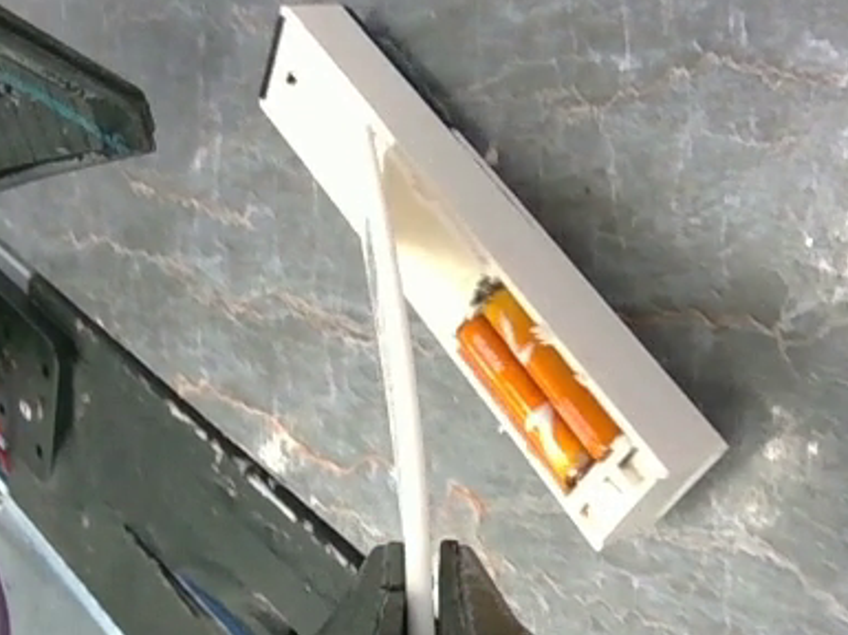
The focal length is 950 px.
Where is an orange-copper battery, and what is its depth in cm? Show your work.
Pixel: (494, 362)
Edge pixels: (464, 325), (577, 474)
Size in the image = sqrt((577 - 464)^2 + (474 - 325)^2) = 187 px
Physical size ≈ 4.2 cm
Depth = focal length * physical size / size in the image = 950 * 4.2 / 187 = 21.3 cm
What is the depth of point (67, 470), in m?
0.416
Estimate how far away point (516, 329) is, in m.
0.203
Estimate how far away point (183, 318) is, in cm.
33.9
